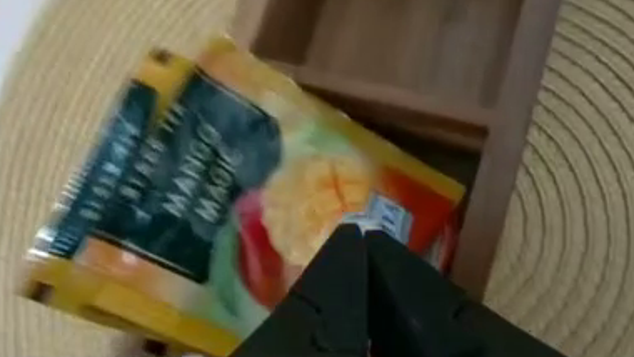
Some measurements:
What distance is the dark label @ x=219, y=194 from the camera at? I'd estimate 4.8 inches.
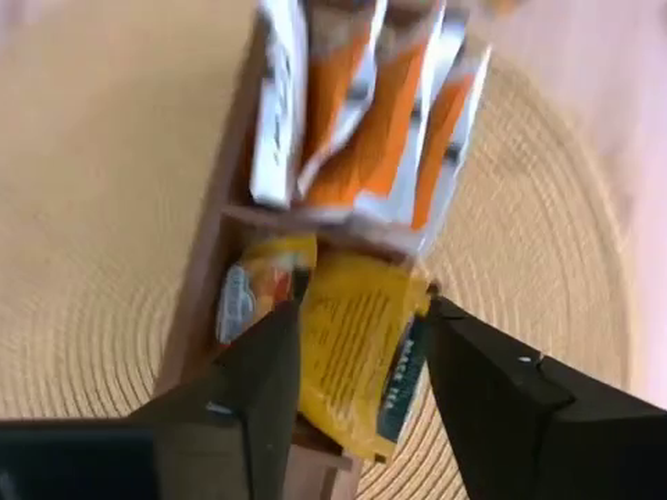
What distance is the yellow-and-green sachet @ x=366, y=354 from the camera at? I'd estimate 5.9 inches.
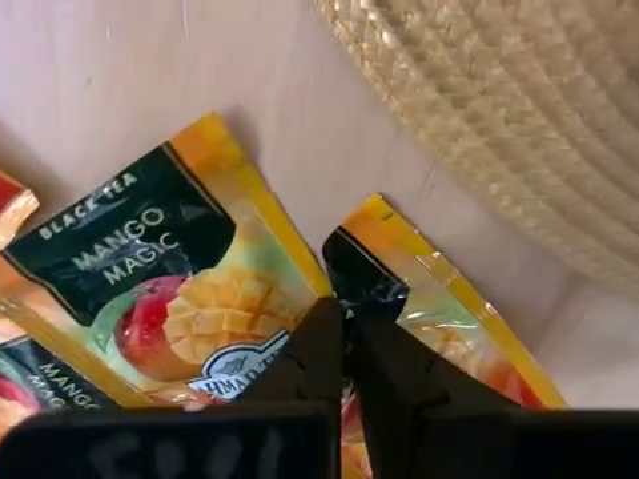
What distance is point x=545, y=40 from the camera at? I'd estimate 2.8 inches.
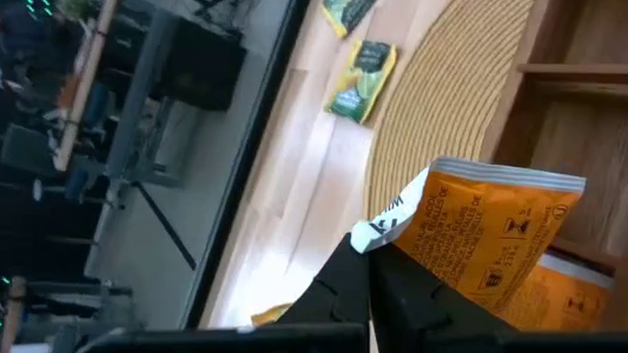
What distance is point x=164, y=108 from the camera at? I'd estimate 118.5 inches.
